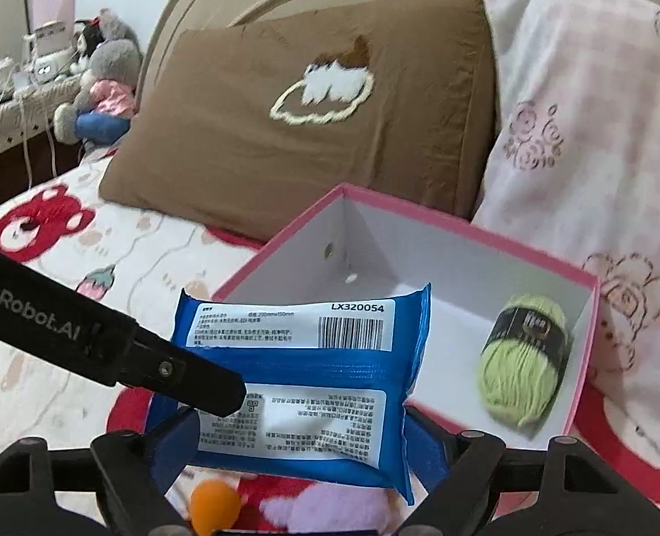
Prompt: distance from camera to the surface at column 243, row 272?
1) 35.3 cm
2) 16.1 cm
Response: 1) 35.3 cm

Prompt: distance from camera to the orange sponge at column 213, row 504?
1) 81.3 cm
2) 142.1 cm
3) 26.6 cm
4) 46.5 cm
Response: 3) 26.6 cm

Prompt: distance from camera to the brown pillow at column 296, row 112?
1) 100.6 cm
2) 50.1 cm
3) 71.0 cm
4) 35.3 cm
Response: 2) 50.1 cm

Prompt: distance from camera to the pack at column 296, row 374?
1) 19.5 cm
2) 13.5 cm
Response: 2) 13.5 cm

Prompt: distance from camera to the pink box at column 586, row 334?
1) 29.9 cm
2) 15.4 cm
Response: 1) 29.9 cm

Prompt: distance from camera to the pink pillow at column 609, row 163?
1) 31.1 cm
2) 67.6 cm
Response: 1) 31.1 cm

